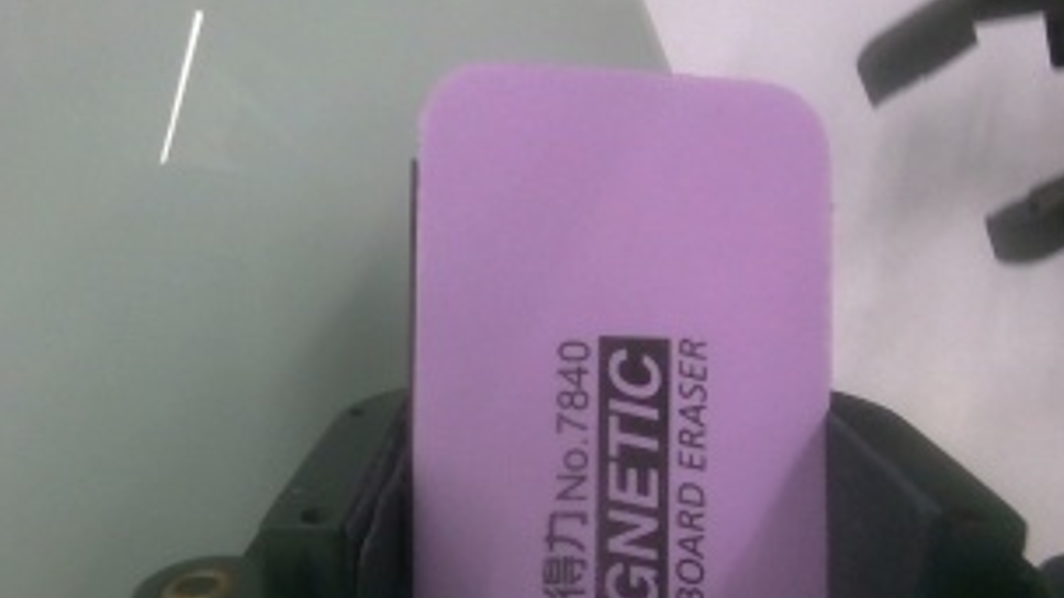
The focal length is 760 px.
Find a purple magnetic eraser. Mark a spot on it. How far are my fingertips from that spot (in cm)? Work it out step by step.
Where the fingertips would meet: pixel (600, 449), depth ~ 11.4 cm
Purple magnetic eraser: pixel (621, 358), depth ~ 8.1 cm
Forward = object depth - fingertip depth = 8.1 - 11.4 = -3.3 cm
Right of the fingertips ~ -0.1 cm
Down from the fingertips ~ -1.2 cm
Total distance = sqrt(forward**2 + right**2 + down**2) = sqrt((-3.3)**2 + (-0.1)**2 + (-1.2)**2) = 3.5 cm
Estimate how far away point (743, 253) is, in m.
0.084
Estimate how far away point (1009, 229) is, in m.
0.212
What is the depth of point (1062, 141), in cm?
31.9
